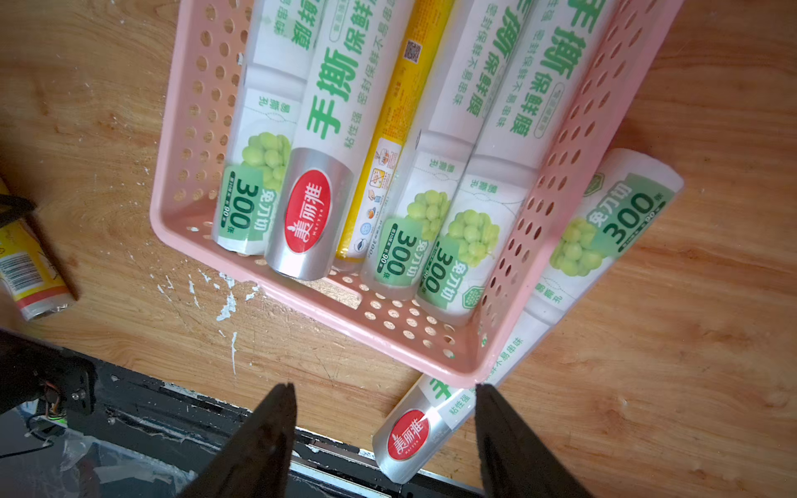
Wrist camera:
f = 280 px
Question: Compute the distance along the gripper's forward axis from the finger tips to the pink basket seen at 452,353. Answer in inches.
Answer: 3.2 in

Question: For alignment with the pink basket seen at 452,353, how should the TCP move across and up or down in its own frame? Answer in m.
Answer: right by 0.042 m, down by 0.063 m

